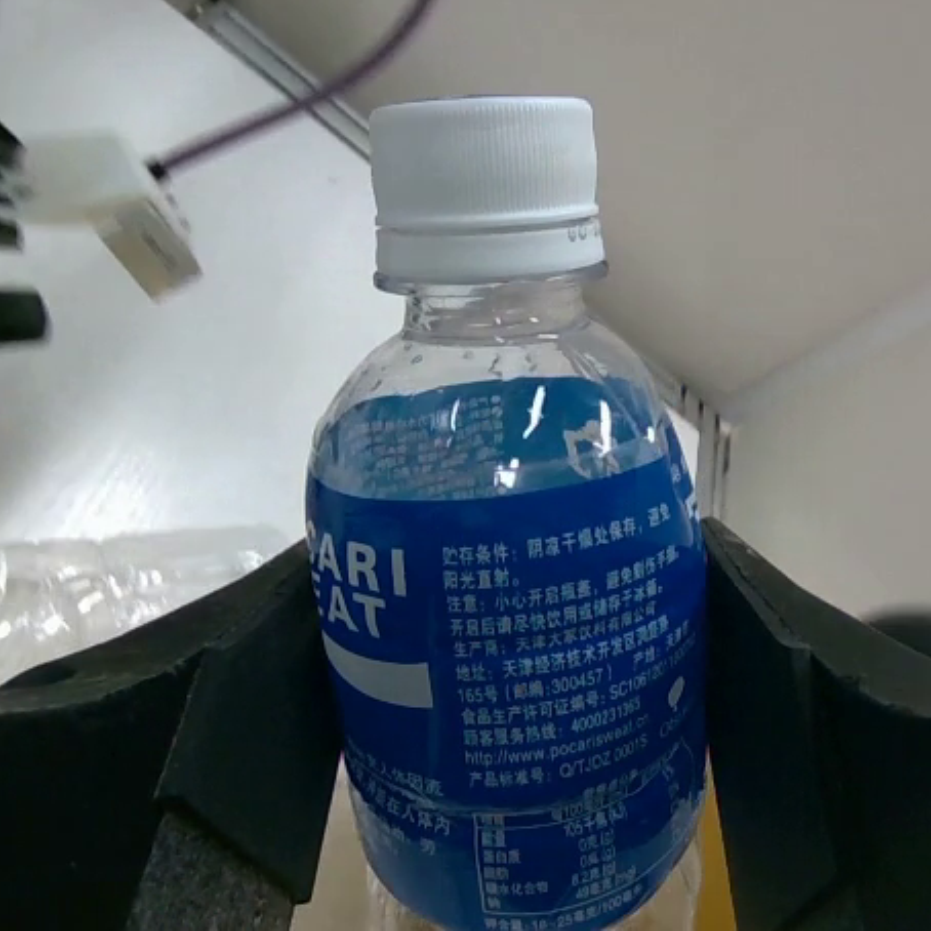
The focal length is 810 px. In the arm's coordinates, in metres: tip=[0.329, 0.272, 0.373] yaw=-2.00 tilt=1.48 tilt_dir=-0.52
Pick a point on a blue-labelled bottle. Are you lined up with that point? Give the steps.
Blue-labelled bottle: pixel (507, 552)
Spot straight below the gripper: (20, 774)
Offset right in the picture ≈ -0.038 m (measured parallel to the ground, though from here the point appears right of the landing spot)
Offset up in the picture ≈ -0.028 m (measured parallel to the ground, though from here the point appears above the landing spot)
Picture right, in the arm's axes = (cos(yaw), sin(yaw)) = (cos(-2.00), sin(-2.00)) = (-0.416, -0.909)
Picture up, in the arm's axes = (-sin(yaw), cos(yaw)) = (0.909, -0.416)
Move = offset right * picture right + offset up * picture up = -0.038 * (-0.416, -0.909) + (-0.028) * (0.909, -0.416) = (-0.010, 0.046) m
New position = tip + move = (0.329, 0.272) + (-0.010, 0.046) = (0.319, 0.318) m
Distance to move = sqrt((-0.010)^2 + 0.046^2) = 0.047 m
Lined up (within 0.02 m)? 0.047 >= 0.02, so no
